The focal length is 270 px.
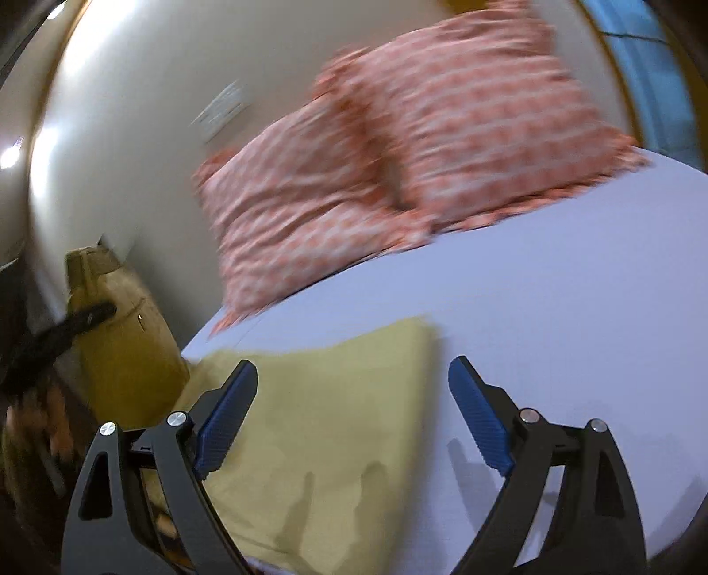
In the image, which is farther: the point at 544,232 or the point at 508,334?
the point at 544,232

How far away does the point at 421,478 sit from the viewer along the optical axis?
0.13 metres

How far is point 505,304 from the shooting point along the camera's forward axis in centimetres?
20.6

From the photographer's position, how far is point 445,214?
37.6 cm

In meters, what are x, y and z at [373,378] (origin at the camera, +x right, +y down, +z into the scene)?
(0.015, 0.066, 0.191)

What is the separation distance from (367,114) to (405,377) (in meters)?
0.49

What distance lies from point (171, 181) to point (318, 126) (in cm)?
53.4

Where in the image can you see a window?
[655,75]

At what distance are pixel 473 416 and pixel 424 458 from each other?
78 millimetres

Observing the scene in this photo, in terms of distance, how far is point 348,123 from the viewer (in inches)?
18.72

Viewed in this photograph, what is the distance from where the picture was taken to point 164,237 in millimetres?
783

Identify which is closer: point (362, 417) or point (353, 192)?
point (362, 417)

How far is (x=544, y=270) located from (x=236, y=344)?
47.7 centimetres

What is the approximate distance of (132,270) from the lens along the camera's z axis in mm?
916

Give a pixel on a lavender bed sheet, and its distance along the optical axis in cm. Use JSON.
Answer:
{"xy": [553, 301], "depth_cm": 17.6}

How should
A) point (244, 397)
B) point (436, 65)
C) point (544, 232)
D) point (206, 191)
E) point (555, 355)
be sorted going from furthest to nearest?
point (206, 191) → point (436, 65) → point (544, 232) → point (555, 355) → point (244, 397)

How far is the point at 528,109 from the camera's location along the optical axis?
10.12 inches

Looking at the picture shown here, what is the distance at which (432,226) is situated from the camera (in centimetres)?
40.0

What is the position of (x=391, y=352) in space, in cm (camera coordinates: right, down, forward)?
(3.0, 4.9, 20.4)
